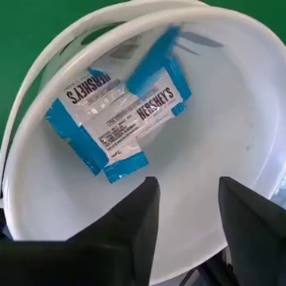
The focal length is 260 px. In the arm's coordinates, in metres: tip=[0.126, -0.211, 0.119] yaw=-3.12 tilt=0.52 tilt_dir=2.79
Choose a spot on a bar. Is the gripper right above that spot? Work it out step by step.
Bar: pixel (154, 59)
Where the gripper would land: (123, 116)
Error right in the picture ≈ 0.025 m
Error up in the picture ≈ 0.035 m
Picture right, in the arm's axes = (cos(yaw), sin(yaw)) = (cos(-3.12), sin(-3.12)) = (-1.000, -0.022)
Picture up, in the arm's axes = (-sin(yaw), cos(yaw)) = (0.022, -1.000)
Move = error right · picture right + error up · picture up = 0.025 · (-1.000, -0.022) + 0.035 · (0.022, -1.000) = (-0.024, -0.036) m
Target = tip + move = (0.126, -0.211) + (-0.024, -0.036) = (0.102, -0.247) m
Length of the move = √((-0.024)² + (-0.036)²) = 0.043 m
Lined up (within 0.02 m)? 0.043 ≥ 0.02, so no
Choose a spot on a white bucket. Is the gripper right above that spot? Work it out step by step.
White bucket: pixel (254, 159)
Where the gripper would land: (123, 116)
Error right in the picture ≈ 0.066 m
Error up in the picture ≈ -0.020 m
Picture right, in the arm's axes = (cos(yaw), sin(yaw)) = (cos(-3.12), sin(-3.12)) = (-1.000, -0.022)
Picture up, in the arm's axes = (-sin(yaw), cos(yaw)) = (0.022, -1.000)
Move = error right · picture right + error up · picture up = 0.066 · (-1.000, -0.022) + (-0.020) · (0.022, -1.000) = (-0.066, 0.019) m
Target = tip + move = (0.126, -0.211) + (-0.066, 0.019) = (0.060, -0.192) m
Length of the move = √((-0.066)² + 0.019²) = 0.069 m
Lined up (within 0.02 m)? 0.069 ≥ 0.02, so no
